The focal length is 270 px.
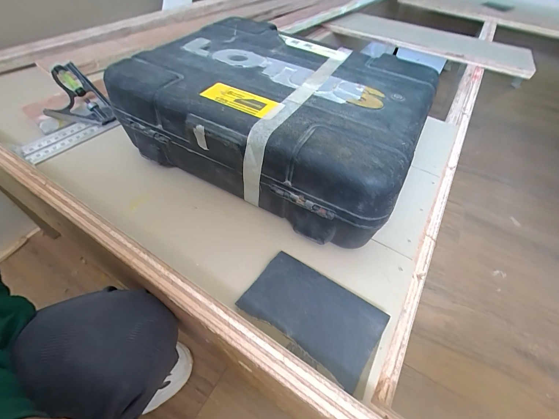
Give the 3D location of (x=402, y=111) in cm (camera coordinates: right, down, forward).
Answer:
(12.1, -9.6, 26.2)

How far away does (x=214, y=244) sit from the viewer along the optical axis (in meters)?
0.28

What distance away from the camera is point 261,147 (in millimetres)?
227

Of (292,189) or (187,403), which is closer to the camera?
(292,189)

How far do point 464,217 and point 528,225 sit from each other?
0.25 m

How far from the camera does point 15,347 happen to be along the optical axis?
228mm

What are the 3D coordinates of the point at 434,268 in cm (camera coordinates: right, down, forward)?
(41.8, 15.8, 71.9)

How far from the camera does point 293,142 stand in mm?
219

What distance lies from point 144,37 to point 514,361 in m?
1.05

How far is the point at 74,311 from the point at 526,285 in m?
0.99

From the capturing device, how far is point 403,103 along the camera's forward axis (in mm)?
271

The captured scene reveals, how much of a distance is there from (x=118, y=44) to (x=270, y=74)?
393mm

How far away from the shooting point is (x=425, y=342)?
61.6cm

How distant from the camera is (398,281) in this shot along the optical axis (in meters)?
0.26

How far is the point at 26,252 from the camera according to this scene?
698 mm

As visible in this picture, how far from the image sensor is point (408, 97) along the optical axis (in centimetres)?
28.0

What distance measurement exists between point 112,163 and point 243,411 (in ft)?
1.67

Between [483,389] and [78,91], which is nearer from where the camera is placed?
[78,91]

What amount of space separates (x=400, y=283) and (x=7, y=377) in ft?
1.07

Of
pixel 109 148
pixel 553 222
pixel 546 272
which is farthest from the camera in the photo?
pixel 553 222

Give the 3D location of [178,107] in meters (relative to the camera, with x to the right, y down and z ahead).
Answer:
(-0.095, -0.095, 0.249)

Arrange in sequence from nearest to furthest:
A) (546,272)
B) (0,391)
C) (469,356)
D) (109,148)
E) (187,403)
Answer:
(0,391), (109,148), (187,403), (469,356), (546,272)
